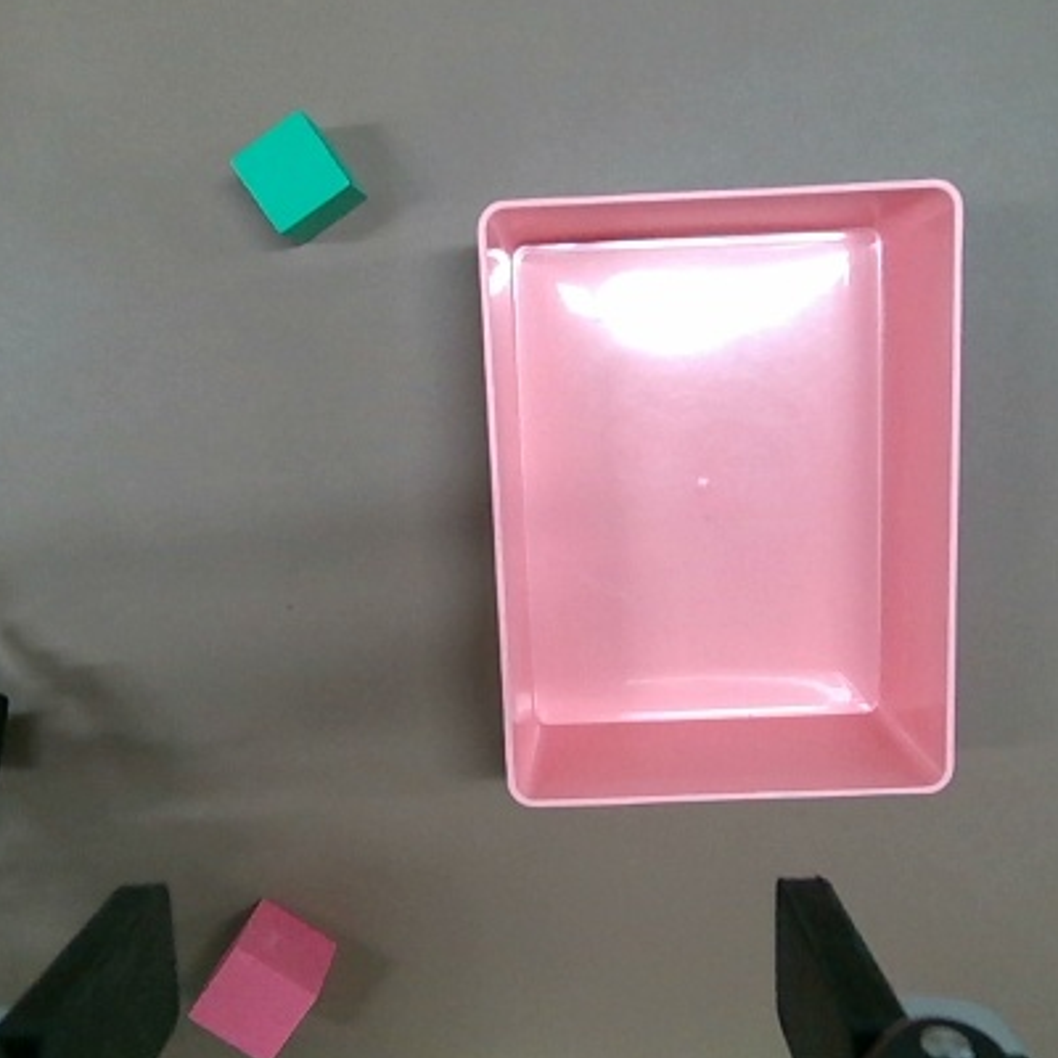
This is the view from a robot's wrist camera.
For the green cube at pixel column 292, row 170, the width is 4.9cm.
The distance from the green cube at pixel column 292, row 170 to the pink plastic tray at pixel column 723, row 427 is 28.7cm.
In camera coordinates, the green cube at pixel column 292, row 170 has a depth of 55.6cm.
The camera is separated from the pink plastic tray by 62.1cm.
